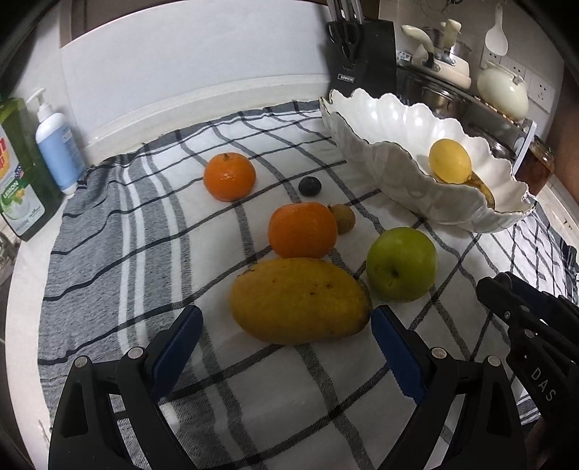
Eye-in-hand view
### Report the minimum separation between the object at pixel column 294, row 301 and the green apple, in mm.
15

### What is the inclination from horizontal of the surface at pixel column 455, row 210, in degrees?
66

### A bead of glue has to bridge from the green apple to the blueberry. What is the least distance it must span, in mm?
86

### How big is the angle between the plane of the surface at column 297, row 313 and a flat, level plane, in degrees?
27

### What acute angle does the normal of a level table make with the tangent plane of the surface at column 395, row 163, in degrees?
18

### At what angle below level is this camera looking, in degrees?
49

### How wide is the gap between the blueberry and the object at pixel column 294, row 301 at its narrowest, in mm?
93

